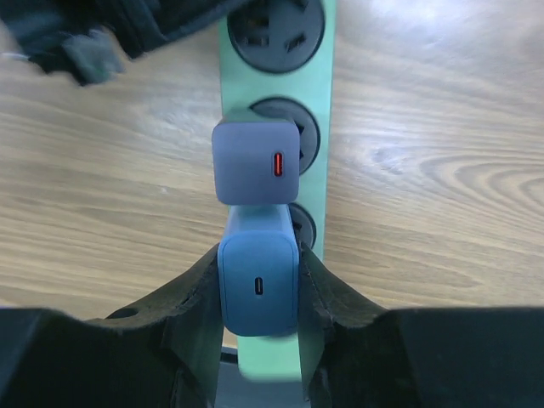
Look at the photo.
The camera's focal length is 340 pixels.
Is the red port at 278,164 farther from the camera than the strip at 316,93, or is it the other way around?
The strip is further away.

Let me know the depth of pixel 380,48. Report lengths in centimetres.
Around 16.5 centimetres.

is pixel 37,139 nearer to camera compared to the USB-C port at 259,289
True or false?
False

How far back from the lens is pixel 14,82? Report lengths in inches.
I'd say 7.1 inches.

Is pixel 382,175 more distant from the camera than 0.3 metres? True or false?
False

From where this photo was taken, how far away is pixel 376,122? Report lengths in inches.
It's 7.2 inches away.

